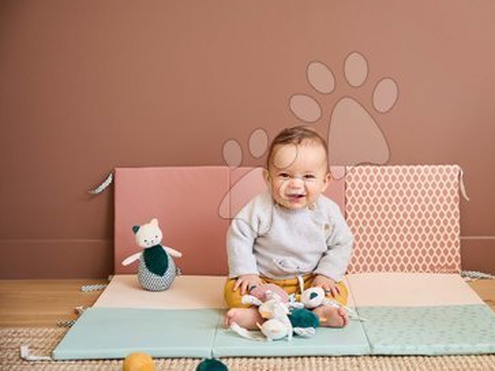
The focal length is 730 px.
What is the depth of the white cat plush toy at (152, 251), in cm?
209.4
